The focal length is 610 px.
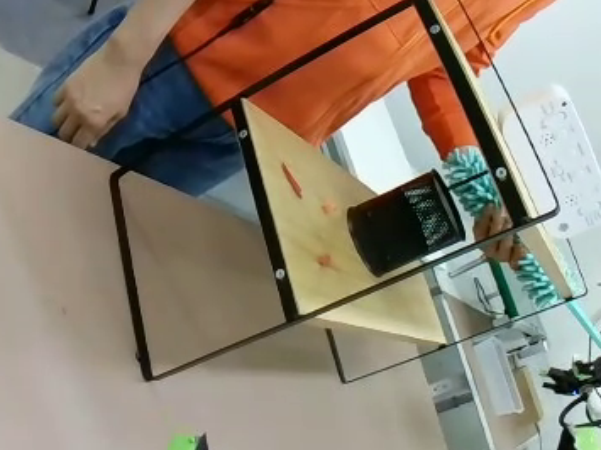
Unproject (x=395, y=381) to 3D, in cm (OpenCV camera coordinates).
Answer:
(16.3, 26.7, 102.1)

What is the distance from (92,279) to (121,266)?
46 millimetres

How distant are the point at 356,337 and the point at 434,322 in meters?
0.198

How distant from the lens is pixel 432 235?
0.595m

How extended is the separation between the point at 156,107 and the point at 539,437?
2.807 meters

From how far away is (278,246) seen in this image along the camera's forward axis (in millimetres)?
466

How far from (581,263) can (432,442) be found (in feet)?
9.228

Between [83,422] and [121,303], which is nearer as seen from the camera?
[83,422]

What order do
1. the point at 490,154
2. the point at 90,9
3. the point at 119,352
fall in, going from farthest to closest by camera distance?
1. the point at 90,9
2. the point at 119,352
3. the point at 490,154

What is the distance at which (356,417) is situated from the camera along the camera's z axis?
83.2cm

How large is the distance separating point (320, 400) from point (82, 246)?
0.391m

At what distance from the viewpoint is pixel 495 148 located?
394 millimetres

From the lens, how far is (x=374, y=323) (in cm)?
56.8

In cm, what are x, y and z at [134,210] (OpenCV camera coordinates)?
(-16.5, -1.6, 59.5)

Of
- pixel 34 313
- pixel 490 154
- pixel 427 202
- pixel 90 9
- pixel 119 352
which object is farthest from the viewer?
pixel 90 9

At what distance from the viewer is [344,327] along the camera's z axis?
0.515m

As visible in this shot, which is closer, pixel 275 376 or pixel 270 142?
pixel 270 142

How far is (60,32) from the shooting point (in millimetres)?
2097

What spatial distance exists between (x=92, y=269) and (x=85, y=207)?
0.205 feet

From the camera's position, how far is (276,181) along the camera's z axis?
50.8cm

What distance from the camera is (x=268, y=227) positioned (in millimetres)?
475

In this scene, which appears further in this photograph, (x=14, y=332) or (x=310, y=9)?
(x=310, y=9)

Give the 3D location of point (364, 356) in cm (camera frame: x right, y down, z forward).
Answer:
(10.2, 20.6, 94.8)
